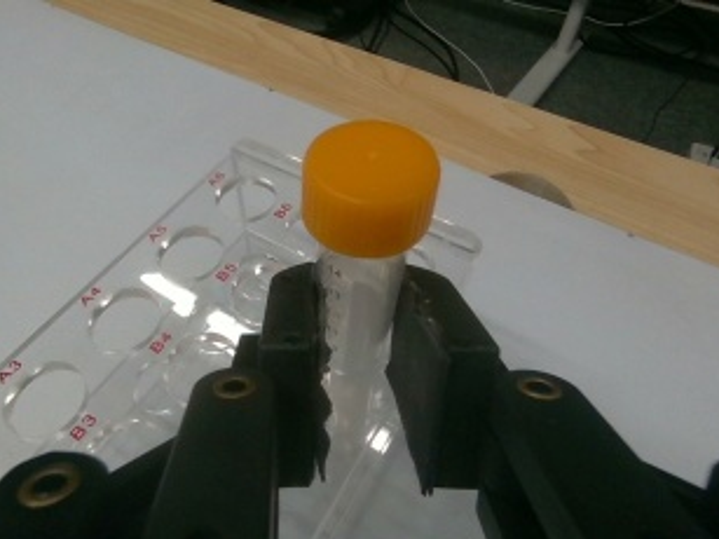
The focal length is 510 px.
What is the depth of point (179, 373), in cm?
11.5
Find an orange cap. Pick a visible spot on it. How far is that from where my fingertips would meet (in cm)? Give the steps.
Where the fingertips would meet: at (346, 310), depth ≈ 11.2 cm
Orange cap: at (371, 160), depth ≈ 6.3 cm
Forward = object depth - fingertip depth = 6.3 - 11.2 = -4.9 cm
Right of the fingertips ≈ -0.1 cm
Down from the fingertips ≈ -2.1 cm
Distance = √(forward² + right² + down²) = √((-4.9)² + (-0.1)² + (-2.1)²) = 5.3 cm
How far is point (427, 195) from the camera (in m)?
0.061
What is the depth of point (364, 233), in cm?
6.2
